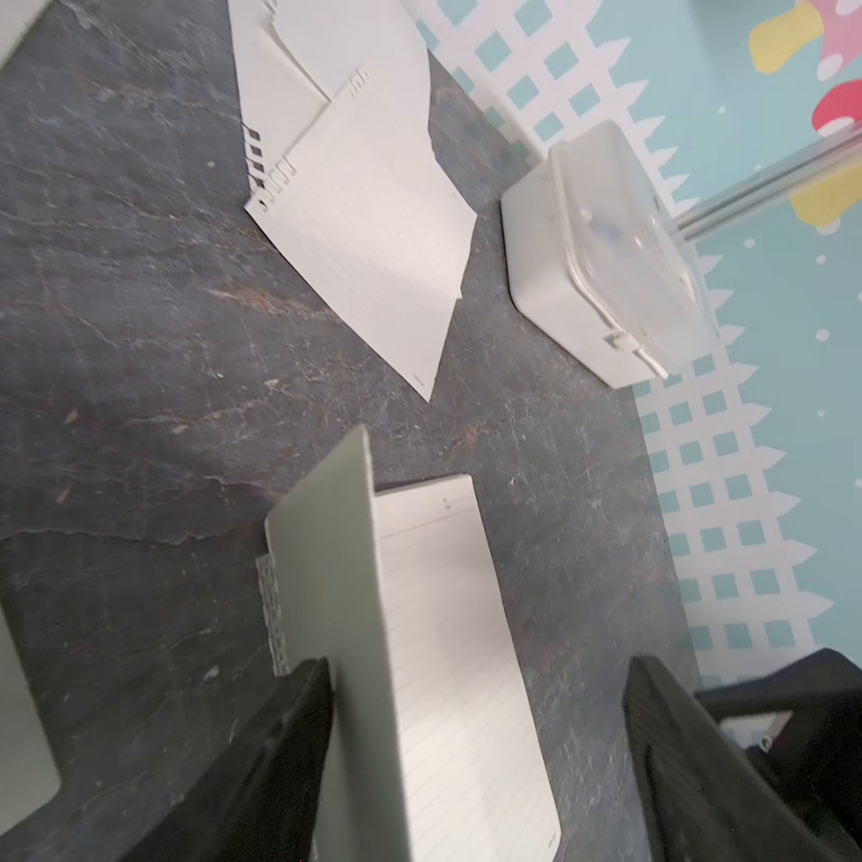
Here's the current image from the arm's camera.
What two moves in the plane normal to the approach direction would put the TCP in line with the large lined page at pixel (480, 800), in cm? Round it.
1 to the right, then 20 down
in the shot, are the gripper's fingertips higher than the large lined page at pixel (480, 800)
yes
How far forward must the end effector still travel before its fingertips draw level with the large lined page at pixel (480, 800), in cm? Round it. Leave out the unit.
8
